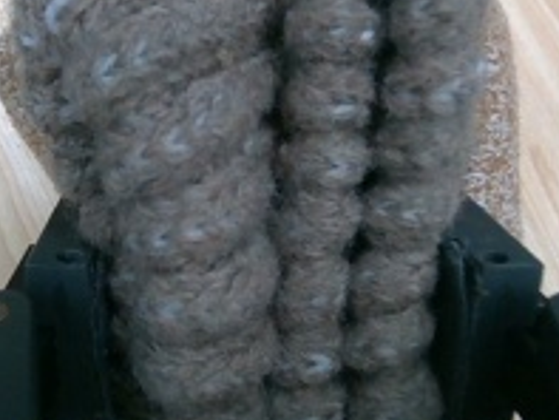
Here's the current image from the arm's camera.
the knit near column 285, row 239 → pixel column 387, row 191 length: 1.4 cm
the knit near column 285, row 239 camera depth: 7.5 cm
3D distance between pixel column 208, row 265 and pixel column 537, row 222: 23.7 cm
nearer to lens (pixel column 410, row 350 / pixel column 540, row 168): pixel column 410, row 350
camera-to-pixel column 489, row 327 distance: 7.9 cm
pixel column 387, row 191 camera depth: 7.7 cm
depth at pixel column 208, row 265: 6.9 cm
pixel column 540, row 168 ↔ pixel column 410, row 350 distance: 22.5 cm
